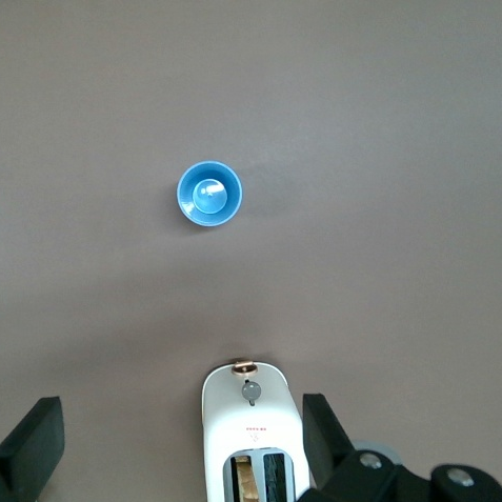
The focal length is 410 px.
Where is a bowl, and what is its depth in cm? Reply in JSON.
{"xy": [208, 188], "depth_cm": 57.7}
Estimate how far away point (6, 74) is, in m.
0.607
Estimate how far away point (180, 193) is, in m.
0.551
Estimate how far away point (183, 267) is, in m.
0.638
